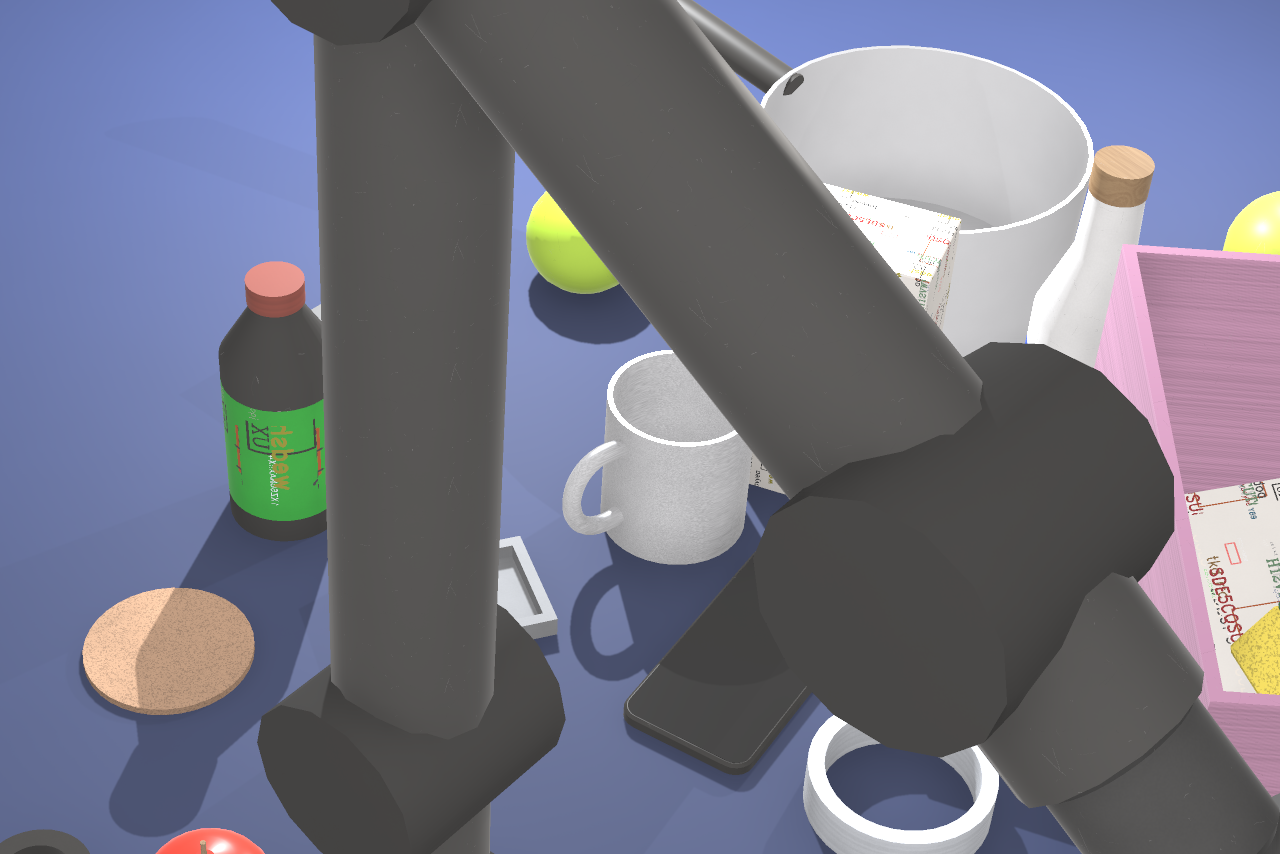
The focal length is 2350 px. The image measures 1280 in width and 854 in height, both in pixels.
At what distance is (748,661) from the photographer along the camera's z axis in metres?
1.200

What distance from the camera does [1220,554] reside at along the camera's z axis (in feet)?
3.695

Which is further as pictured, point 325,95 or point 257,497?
point 257,497

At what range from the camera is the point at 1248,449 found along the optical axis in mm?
1204

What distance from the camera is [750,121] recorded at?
66.2cm

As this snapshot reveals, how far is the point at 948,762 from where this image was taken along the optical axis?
3.820 ft

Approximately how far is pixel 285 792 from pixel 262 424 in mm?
306

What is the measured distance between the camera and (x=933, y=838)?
43.19 inches

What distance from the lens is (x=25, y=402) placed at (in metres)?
1.336

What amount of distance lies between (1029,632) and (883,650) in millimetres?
43

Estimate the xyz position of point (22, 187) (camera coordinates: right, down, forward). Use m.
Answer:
(-0.394, -0.153, 1.495)

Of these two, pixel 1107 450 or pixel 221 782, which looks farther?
pixel 221 782

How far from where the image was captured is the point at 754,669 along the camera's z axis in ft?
3.923

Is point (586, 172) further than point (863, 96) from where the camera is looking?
No

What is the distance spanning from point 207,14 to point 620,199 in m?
1.079

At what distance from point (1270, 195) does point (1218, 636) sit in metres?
0.434

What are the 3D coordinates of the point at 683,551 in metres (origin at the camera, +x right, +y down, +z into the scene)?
(0.023, 0.067, 1.257)

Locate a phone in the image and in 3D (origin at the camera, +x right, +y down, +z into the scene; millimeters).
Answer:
(720, 684), at (41, 130, 1186)
